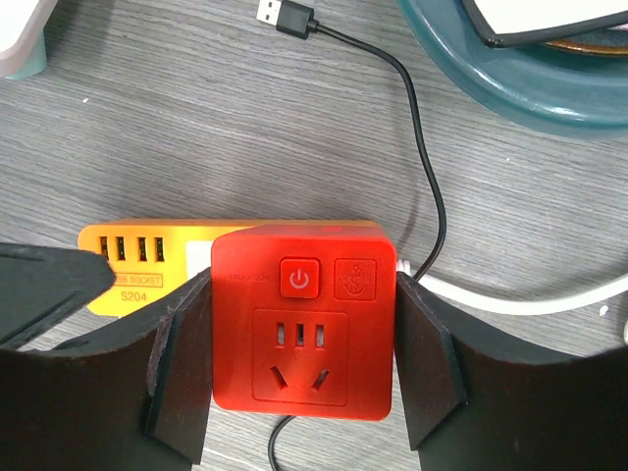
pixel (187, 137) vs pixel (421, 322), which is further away Pixel (187, 137)
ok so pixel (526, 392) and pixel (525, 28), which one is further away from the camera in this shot Pixel (525, 28)
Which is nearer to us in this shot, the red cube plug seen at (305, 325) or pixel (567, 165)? The red cube plug seen at (305, 325)
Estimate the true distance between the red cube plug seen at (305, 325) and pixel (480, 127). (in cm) 14.8 centimeters
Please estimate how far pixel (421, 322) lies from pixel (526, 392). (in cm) 5.2 centimeters
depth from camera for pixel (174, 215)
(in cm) 22.6 centimeters
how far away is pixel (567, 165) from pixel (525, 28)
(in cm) 11.4 centimeters
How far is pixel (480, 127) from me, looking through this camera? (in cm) 20.0 centimeters
